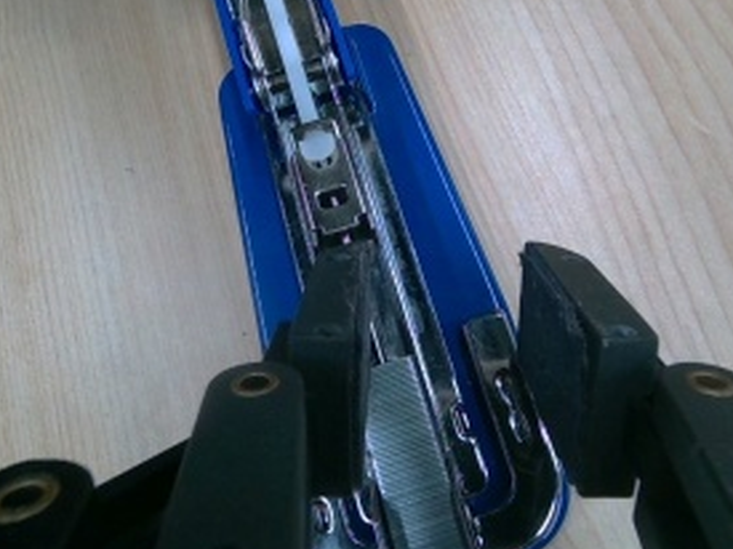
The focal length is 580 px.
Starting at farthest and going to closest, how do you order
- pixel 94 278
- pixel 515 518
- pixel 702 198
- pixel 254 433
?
pixel 94 278 > pixel 702 198 > pixel 515 518 > pixel 254 433

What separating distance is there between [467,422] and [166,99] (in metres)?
0.12

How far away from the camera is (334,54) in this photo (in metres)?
0.13

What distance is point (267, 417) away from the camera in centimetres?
6.7

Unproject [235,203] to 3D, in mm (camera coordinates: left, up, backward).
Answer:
(32, 18, -146)

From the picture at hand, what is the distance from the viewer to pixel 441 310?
126 millimetres

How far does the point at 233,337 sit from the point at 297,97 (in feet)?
0.20

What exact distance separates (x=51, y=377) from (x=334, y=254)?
0.10m

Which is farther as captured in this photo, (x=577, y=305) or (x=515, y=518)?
(x=515, y=518)

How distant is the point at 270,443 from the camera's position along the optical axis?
6.2 cm

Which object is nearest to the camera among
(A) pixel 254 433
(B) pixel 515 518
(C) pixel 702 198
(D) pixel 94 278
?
(A) pixel 254 433

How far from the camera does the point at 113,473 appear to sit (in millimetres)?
145

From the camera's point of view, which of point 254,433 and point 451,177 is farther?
point 451,177

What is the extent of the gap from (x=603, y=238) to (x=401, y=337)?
67 mm

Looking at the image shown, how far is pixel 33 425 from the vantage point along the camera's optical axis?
15.1cm

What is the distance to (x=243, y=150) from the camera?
14.6 centimetres

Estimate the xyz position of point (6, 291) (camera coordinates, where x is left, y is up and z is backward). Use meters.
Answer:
(0.097, -0.005, -0.162)

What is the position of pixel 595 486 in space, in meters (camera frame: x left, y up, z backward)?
(-0.030, -0.028, -0.075)

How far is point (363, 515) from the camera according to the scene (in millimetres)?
93

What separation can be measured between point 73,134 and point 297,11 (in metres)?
0.08

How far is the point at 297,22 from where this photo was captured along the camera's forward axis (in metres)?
0.13

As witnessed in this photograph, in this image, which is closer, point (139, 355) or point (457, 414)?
point (457, 414)

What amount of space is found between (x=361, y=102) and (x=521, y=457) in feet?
0.28
